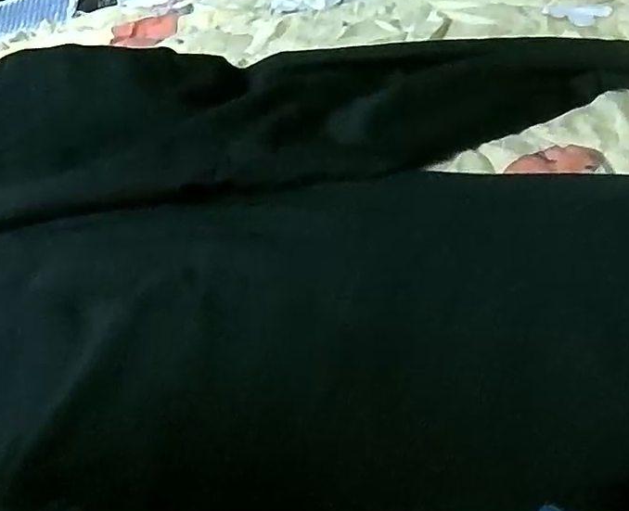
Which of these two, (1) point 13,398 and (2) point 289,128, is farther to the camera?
(2) point 289,128

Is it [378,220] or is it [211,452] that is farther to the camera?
[378,220]

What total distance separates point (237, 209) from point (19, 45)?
0.691m

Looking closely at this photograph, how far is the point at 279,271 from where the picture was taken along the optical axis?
260 millimetres

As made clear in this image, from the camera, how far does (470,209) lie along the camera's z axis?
0.271m

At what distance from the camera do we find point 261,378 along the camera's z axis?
0.746 feet

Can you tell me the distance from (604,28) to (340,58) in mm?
224

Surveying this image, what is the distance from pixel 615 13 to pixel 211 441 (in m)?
0.502

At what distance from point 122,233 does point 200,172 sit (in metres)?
0.052

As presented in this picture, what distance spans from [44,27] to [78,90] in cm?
57.3

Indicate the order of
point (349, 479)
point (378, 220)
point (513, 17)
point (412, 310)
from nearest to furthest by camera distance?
point (349, 479)
point (412, 310)
point (378, 220)
point (513, 17)

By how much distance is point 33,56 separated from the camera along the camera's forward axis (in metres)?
0.420

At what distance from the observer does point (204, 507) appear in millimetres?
195

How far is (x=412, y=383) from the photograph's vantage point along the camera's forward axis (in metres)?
0.215

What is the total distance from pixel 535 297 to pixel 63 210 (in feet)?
0.826

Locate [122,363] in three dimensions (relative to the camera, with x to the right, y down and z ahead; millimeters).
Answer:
(-70, 38, 246)

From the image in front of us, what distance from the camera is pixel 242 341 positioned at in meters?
0.240

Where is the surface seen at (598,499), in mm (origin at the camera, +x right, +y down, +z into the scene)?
(79, 66, 173)

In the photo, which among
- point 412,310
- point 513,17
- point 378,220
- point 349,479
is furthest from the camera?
point 513,17

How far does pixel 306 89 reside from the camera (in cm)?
42.5

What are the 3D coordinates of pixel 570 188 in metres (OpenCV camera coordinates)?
(0.108, -0.030, 0.281)

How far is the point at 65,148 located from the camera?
0.403 m

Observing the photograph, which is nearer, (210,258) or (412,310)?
(412,310)
